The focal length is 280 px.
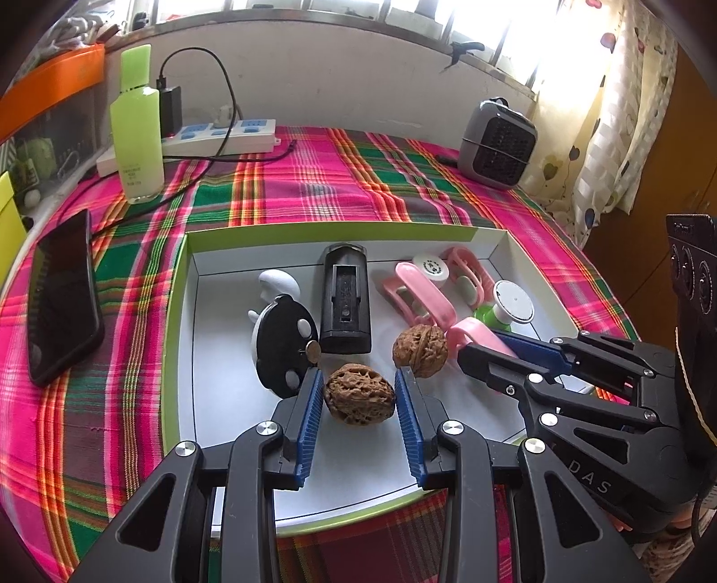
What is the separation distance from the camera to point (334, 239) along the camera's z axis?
16.7cm

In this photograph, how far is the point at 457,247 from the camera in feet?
0.657

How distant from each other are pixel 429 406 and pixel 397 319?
0.082 meters

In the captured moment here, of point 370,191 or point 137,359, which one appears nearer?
point 137,359

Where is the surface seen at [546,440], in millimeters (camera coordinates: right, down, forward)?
(71, 51, 77)

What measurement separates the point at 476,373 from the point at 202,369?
144 millimetres

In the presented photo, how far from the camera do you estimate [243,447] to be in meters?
0.067

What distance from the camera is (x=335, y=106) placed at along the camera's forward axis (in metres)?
0.424

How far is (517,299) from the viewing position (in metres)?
0.158

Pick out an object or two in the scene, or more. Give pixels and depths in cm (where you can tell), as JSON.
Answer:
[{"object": "brown wrinkled walnut", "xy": [359, 398], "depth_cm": 10.4}, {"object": "window", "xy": [448, 17]}, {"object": "white green-rimmed cardboard tray", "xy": [313, 233], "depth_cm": 15.9}]

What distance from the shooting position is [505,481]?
6.2 centimetres

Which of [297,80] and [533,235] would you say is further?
[297,80]

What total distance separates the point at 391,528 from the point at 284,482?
7.0 cm

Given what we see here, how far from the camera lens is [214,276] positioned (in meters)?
0.157

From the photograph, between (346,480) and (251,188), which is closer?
(346,480)

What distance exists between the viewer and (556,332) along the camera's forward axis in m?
0.169

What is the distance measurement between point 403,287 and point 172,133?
340mm

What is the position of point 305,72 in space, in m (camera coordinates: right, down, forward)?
(-0.093, -0.413, 0.355)
